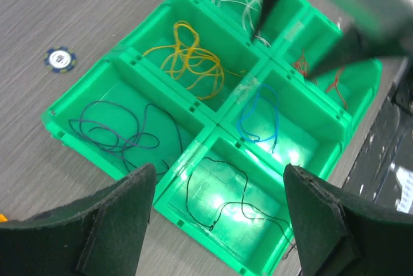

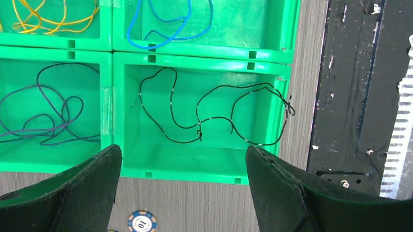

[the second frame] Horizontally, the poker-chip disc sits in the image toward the left.
